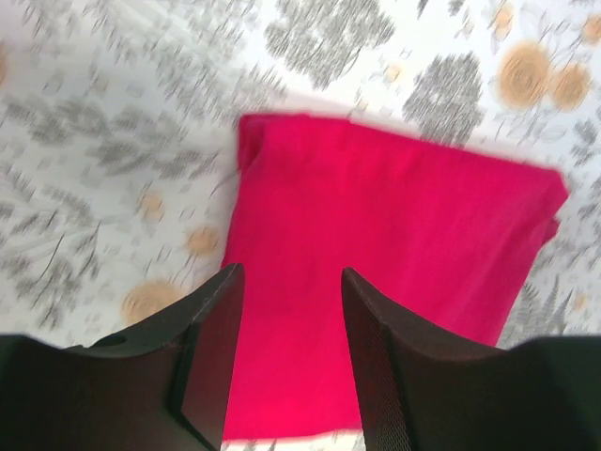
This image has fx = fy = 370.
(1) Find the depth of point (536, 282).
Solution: 30.7 cm.
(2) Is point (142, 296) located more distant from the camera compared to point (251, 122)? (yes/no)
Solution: Yes.
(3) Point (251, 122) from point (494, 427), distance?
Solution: 18.4 cm.
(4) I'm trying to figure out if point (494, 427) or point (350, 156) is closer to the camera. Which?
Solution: Point (494, 427).
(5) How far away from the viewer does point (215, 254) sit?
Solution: 23.4 cm.
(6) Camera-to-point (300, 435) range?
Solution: 23.8 cm.
